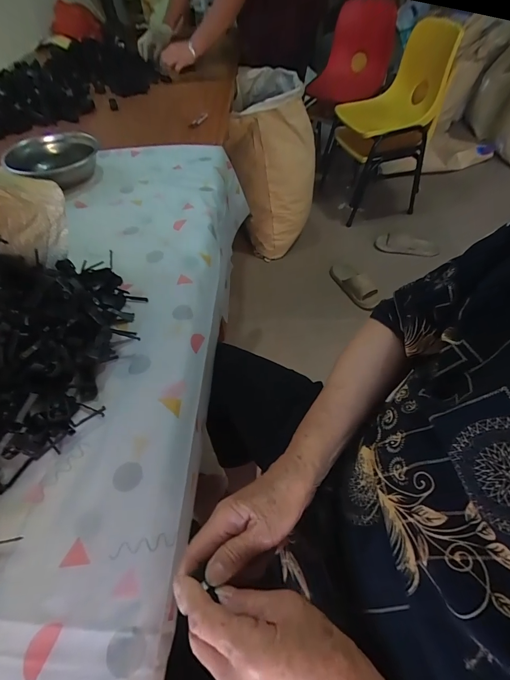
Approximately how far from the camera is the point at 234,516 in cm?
28.1

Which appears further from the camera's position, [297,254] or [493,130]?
[493,130]

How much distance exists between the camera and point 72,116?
1032 millimetres

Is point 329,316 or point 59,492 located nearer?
point 59,492

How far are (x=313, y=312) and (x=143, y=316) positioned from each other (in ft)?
2.778

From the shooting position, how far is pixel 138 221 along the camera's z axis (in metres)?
0.661

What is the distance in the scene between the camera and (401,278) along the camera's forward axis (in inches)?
51.66

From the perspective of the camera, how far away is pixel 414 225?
1.536 metres

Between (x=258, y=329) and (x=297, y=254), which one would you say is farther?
(x=297, y=254)

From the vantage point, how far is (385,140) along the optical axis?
123.7 centimetres

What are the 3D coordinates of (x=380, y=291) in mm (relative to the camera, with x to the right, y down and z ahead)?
(476, -182, 1263)

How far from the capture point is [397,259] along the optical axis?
1.368 m

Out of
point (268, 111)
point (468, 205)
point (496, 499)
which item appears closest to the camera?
point (496, 499)

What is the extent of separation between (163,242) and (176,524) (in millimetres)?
455

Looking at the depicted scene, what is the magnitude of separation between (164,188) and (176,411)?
1.742 ft

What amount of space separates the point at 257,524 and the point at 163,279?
40.7 centimetres

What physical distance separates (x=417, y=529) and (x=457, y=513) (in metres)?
0.031

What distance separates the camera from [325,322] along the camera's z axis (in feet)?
4.021

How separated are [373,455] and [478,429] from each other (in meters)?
0.102

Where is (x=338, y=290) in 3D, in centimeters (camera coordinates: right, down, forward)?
(32.4, -19.1, 129.1)

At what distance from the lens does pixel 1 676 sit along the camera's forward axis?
26.8 cm

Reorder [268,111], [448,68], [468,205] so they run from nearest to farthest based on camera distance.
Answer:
[268,111], [448,68], [468,205]

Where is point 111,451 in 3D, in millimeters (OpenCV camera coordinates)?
(-164, 128, 382)
